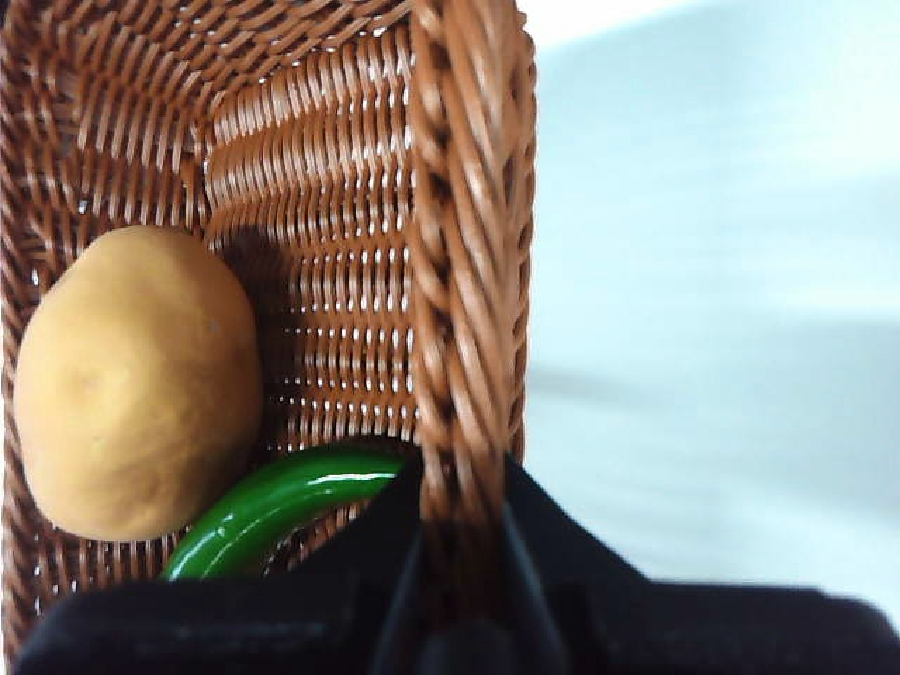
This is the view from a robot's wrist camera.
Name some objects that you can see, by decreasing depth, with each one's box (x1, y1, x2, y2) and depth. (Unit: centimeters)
- yellow potato: [14, 226, 263, 540]; 16.6 cm
- green chili pepper: [162, 444, 402, 581]; 16.5 cm

